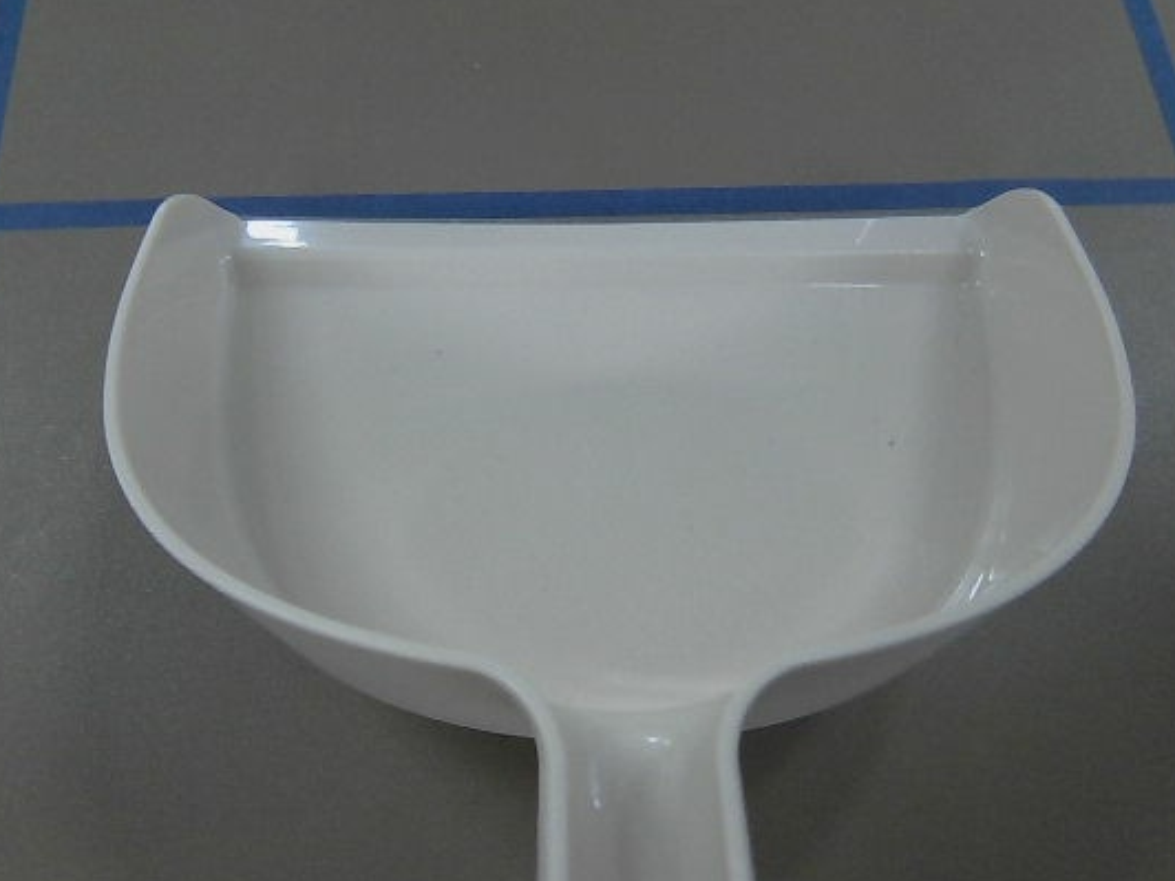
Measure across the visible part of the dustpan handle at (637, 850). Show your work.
Physical size ~ 2.8 cm
Endpoints: (542, 850), (747, 850)
Apparent size = 747 - 542 = 205 px
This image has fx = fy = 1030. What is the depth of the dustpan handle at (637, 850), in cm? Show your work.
Distance = focal length * physical size / apparent size = 1030 * 2.8 / 205 = 14.1 cm
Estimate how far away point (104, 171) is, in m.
0.326
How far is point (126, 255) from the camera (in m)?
0.315
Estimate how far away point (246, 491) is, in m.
0.254
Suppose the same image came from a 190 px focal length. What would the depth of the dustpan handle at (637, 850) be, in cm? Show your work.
Distance = focal length * physical size / apparent size = 190 * 2.8 / 205 = 2.6 cm
